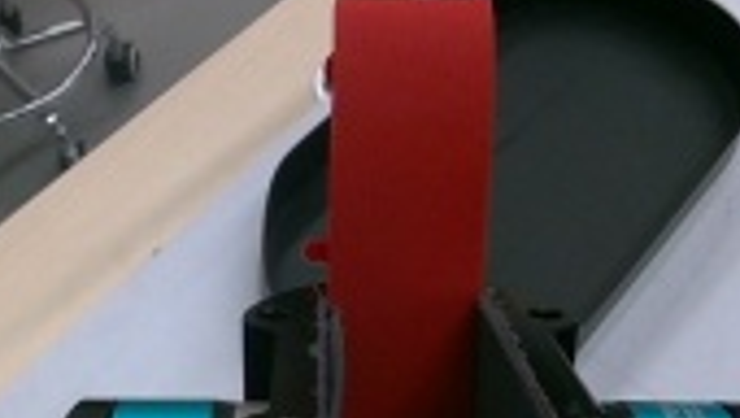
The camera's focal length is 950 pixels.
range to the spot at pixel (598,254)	442 mm
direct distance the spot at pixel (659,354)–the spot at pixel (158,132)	281 mm
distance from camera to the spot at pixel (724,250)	446 mm
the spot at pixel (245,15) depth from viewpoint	1549 mm
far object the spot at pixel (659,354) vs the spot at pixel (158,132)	the spot at pixel (158,132)
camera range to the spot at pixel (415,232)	95 mm
